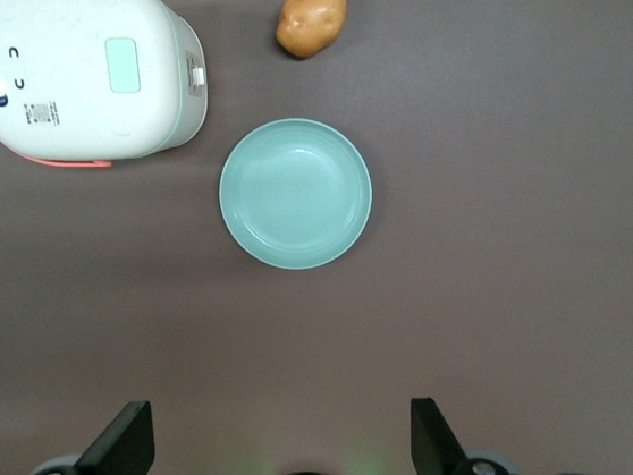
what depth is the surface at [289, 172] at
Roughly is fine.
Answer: about 23 inches
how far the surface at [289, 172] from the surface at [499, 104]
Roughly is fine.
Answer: about 11 inches
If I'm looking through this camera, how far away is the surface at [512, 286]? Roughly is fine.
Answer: about 25 inches
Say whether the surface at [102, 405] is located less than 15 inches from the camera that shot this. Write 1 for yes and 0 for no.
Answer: 0
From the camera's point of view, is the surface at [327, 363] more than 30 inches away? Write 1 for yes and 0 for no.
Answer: 0
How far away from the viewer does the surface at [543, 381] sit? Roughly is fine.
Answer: about 26 inches
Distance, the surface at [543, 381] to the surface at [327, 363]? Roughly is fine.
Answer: about 13 inches
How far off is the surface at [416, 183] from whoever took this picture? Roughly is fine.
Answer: about 23 inches
